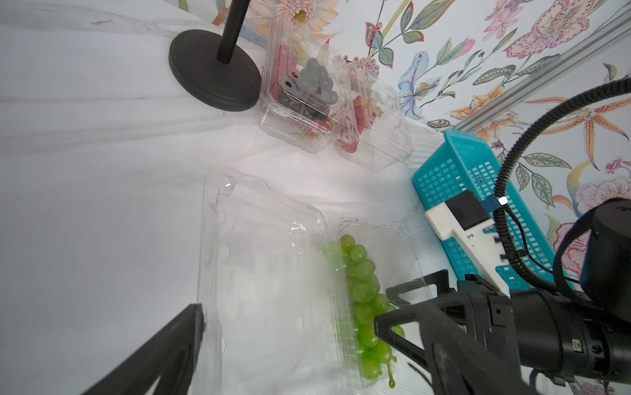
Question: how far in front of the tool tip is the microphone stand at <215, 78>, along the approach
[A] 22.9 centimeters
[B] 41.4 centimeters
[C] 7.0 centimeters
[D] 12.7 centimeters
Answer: [A] 22.9 centimeters

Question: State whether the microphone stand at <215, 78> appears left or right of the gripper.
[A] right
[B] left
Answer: [B] left

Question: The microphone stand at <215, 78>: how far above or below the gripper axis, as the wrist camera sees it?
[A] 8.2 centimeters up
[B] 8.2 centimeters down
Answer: [A] 8.2 centimeters up

